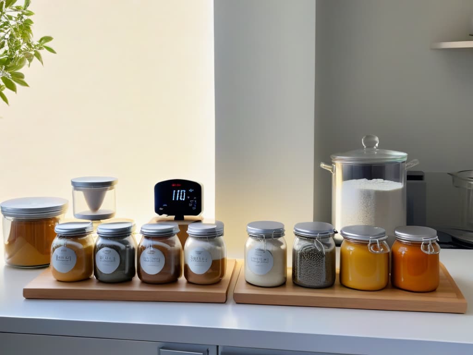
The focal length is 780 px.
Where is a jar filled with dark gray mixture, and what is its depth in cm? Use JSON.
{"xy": [313, 255], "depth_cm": 150.6}
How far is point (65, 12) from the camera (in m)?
2.179
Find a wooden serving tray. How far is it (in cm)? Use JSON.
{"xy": [354, 297], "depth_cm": 147.0}
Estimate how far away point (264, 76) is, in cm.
181.2
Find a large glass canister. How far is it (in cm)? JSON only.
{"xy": [369, 186], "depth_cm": 173.1}
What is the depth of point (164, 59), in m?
2.149
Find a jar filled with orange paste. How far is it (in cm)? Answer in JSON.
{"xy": [364, 258], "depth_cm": 148.9}
